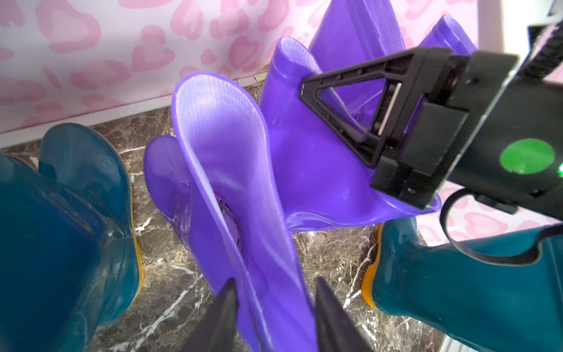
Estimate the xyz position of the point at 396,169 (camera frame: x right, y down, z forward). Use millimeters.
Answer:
(63, -3, 103)

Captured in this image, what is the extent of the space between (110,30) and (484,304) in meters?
0.582

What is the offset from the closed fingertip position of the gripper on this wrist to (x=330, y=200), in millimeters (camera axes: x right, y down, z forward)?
(46, -31, 67)

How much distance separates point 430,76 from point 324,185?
9.3 centimetres

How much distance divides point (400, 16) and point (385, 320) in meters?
0.626

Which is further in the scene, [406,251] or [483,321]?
[406,251]

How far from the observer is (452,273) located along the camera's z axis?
0.293 metres

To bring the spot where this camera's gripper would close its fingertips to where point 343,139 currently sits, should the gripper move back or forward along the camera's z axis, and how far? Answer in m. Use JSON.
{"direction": "forward", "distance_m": 0.044}

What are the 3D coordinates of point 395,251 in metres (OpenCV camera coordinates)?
(0.255, 0.150, 0.416)

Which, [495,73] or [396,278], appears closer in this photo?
[495,73]

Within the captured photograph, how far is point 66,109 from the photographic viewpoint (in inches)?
12.30

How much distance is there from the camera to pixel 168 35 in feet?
0.996

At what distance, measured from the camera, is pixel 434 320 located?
0.291m

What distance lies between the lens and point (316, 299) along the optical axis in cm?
8.7

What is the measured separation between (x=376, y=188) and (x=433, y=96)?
0.050 m

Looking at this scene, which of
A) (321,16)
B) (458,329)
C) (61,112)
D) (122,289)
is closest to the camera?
(122,289)

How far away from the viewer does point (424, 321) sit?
0.308m

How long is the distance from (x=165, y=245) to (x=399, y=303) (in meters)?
0.401

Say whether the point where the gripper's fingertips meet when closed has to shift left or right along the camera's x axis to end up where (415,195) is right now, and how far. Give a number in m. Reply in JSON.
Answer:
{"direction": "right", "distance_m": 0.068}

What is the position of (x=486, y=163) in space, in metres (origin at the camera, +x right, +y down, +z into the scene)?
(0.102, -0.005, 0.094)

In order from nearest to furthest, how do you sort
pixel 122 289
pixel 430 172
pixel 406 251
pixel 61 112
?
pixel 430 172 < pixel 122 289 < pixel 61 112 < pixel 406 251

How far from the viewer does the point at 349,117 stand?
14.4 cm

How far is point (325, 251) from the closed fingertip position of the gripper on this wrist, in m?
0.344

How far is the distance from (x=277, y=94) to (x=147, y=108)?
321 millimetres

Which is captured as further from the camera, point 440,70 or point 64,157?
point 64,157

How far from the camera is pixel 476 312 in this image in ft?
0.823

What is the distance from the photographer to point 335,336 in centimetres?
6.3
